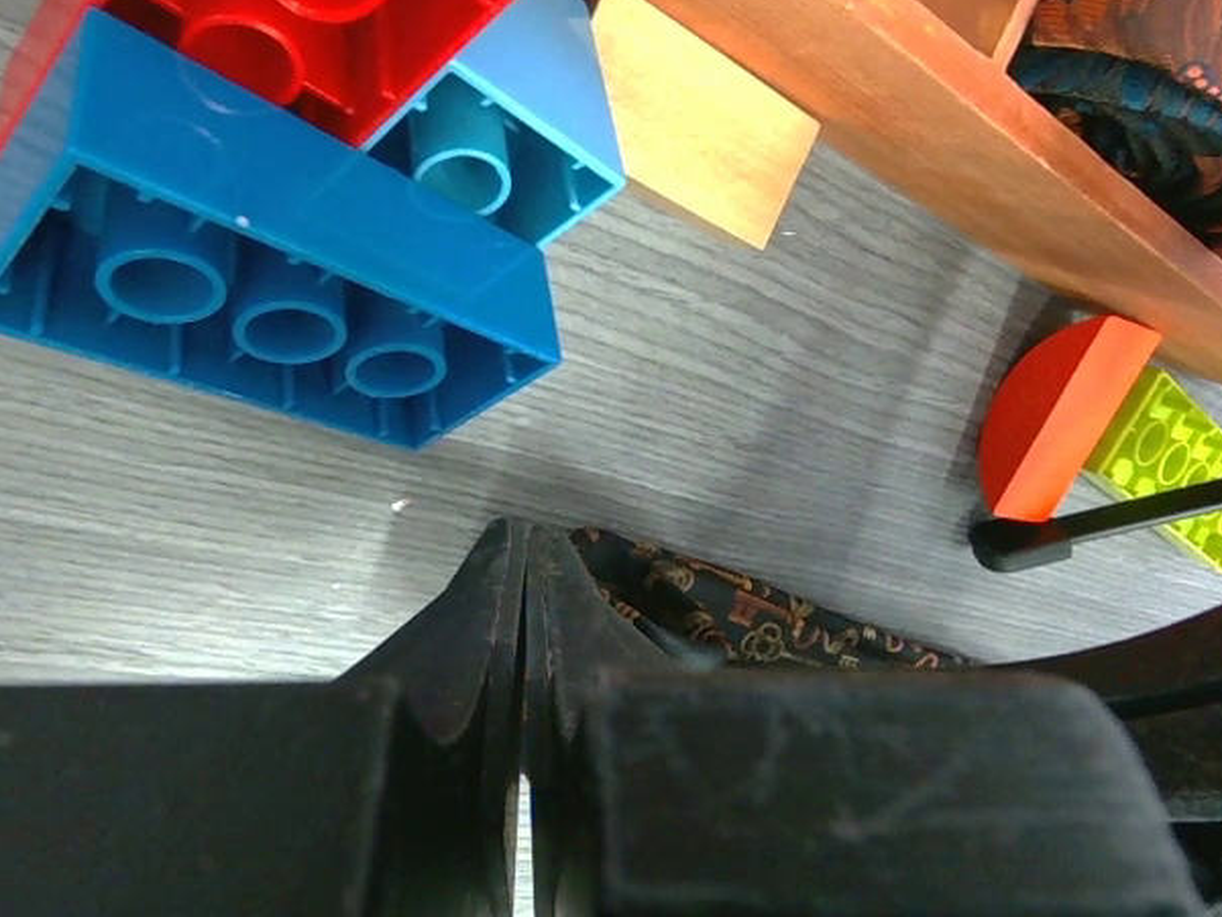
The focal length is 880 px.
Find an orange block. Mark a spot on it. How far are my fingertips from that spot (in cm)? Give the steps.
Where the fingertips would meet: pixel (517, 539), depth ≈ 14.9 cm
Orange block: pixel (1072, 378), depth ≈ 20.7 cm
Ahead = object depth - fingertip depth = 20.7 - 14.9 = 5.8 cm
Right of the fingertips ≈ 13.0 cm
Down from the fingertips ≈ -3.1 cm
Distance = sqrt(ahead^2 + right^2 + down^2) = sqrt(5.8^2 + 13.0^2 + (-3.1)^2) = 14.6 cm
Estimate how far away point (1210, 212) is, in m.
0.151
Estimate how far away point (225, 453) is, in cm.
14.5
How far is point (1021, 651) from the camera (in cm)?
27.0
